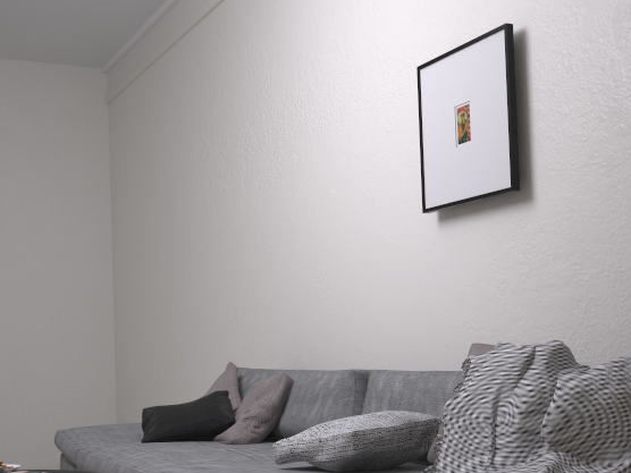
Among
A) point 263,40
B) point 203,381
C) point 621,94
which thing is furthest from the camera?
point 203,381

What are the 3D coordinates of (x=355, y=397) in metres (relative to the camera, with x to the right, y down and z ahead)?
(0.15, 0.62, 3.81)

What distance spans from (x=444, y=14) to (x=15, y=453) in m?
5.39

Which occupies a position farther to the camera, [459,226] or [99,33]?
[99,33]

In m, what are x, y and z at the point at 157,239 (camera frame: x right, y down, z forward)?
(-1.12, 0.03, 7.20)

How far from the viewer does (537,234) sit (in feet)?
11.1

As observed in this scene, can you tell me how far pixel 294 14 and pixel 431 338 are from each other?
203 centimetres

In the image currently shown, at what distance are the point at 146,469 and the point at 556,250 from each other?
162 centimetres

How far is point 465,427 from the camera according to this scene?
9.05 ft

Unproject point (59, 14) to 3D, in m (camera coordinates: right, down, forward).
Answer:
(-1.76, -1.52, 7.11)

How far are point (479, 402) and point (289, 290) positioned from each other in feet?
8.12

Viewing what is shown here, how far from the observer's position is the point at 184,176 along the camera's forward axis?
6.68 meters

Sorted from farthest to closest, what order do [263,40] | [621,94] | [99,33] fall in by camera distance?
[99,33] > [263,40] > [621,94]

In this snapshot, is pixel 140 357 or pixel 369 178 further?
pixel 140 357

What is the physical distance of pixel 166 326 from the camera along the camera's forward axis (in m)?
6.99

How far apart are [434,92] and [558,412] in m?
1.69

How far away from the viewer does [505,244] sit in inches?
139

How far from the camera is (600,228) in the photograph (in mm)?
3108

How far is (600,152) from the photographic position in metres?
3.12

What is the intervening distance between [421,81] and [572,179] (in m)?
0.93

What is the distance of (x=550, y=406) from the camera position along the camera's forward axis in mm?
2526

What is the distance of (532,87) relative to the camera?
11.3 feet
